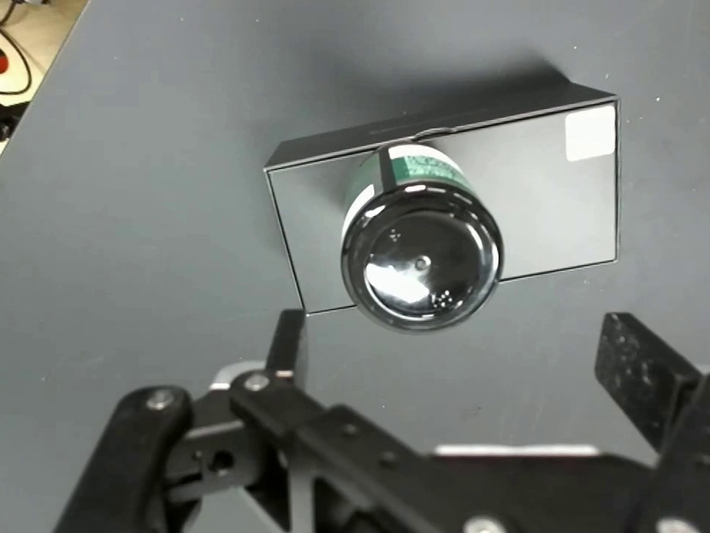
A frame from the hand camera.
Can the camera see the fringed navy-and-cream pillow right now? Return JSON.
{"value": false}
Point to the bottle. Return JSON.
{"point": [422, 260]}
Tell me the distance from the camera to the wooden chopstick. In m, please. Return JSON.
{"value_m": null}
